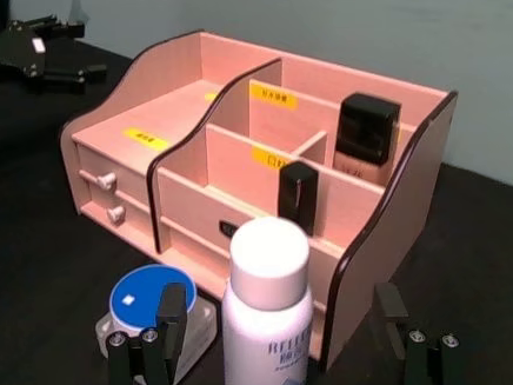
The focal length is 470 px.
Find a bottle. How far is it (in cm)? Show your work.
Pixel: (267, 303)
Edges: (222, 307), (312, 307)
Span in pixels = 312 − 222 = 90 px
Physical span ≈ 4.1 cm
Depth = focal length × physical span ÷ span in pixels = 470 × 4.1 ÷ 90 = 21.4 cm
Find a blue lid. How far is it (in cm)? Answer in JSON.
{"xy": [134, 298], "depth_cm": 28.8}
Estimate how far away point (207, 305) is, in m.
0.310
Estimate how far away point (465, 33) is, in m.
0.481
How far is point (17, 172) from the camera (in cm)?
50.7
